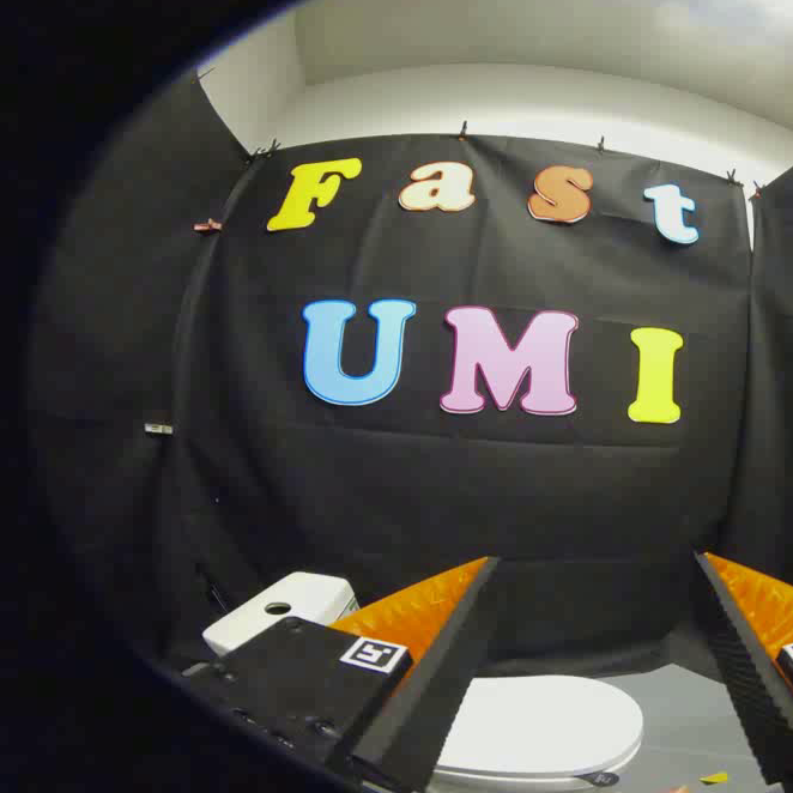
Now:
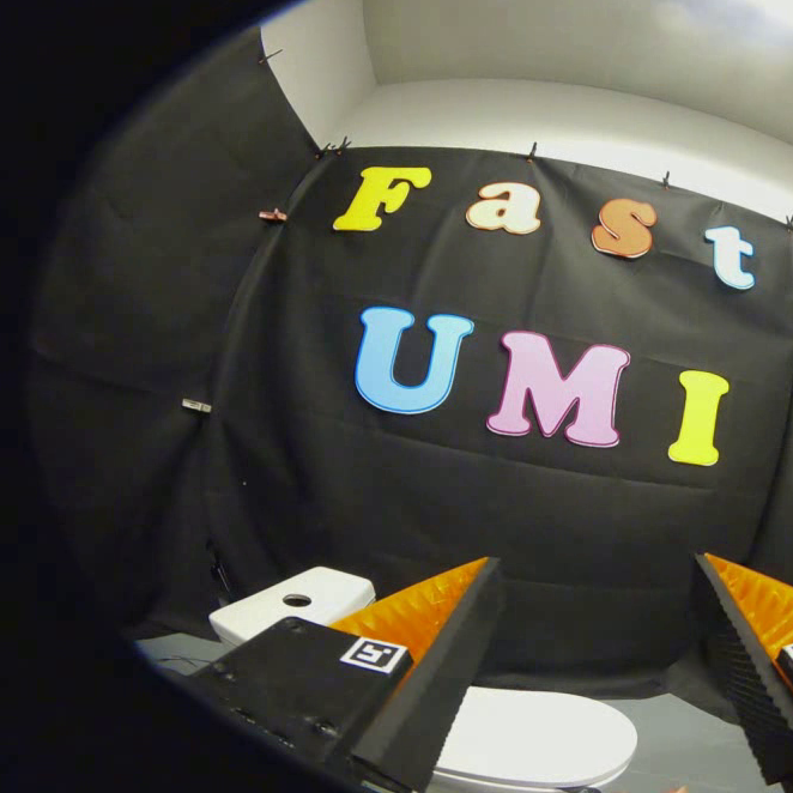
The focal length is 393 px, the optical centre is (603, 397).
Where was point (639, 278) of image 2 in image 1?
[579, 241]
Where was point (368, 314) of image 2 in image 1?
[310, 310]
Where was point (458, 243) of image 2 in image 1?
[393, 228]
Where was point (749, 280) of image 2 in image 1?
[693, 235]
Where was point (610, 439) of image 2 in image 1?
[567, 405]
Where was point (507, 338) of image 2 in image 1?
[451, 315]
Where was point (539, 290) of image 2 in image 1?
[479, 263]
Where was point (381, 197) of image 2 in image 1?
[313, 192]
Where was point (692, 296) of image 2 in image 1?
[636, 254]
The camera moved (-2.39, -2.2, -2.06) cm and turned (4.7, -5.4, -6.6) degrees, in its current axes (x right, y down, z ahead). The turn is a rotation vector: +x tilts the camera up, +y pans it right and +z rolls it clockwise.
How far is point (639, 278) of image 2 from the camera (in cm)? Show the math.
Same point in image 1: (579, 241)
Lens distortion: too large to triangulate
Depth by eye ≈ 119.3 cm
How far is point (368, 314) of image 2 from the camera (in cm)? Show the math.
Same point in image 1: (310, 310)
Lens distortion: too large to triangulate
Depth by eye ≈ 94.6 cm
